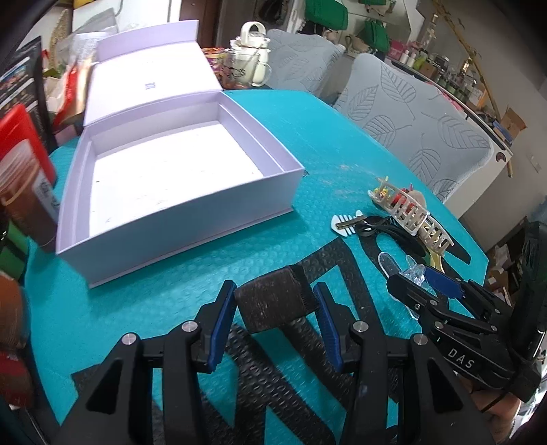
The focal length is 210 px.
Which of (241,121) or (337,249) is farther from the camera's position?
(241,121)

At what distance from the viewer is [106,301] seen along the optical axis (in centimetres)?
13.2

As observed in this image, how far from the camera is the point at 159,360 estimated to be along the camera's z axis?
0.205 ft

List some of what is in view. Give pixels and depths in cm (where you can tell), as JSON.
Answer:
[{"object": "open lilac box", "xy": [177, 205], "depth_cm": 13.4}, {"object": "dark brown hair clip", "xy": [271, 300], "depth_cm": 9.3}, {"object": "cream kettle", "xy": [260, 43]}]

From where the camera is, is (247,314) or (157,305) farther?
(157,305)

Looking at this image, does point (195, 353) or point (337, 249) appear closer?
point (195, 353)

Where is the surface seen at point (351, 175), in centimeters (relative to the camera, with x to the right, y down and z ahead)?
(11.9, -8.5, 29.0)

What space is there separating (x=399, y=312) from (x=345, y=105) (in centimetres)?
54.2

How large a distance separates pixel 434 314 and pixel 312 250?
0.13 meters

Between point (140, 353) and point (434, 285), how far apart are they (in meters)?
0.24

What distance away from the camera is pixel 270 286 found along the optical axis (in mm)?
95

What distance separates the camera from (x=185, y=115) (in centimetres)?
27.2

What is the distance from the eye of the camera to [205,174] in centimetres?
23.3

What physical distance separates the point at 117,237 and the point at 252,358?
13.3cm

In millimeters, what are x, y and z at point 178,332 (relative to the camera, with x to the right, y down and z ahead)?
(-38, 40, 72)

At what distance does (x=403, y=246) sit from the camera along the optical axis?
0.758 ft

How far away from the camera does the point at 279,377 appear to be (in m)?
0.13

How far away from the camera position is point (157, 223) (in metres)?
0.13
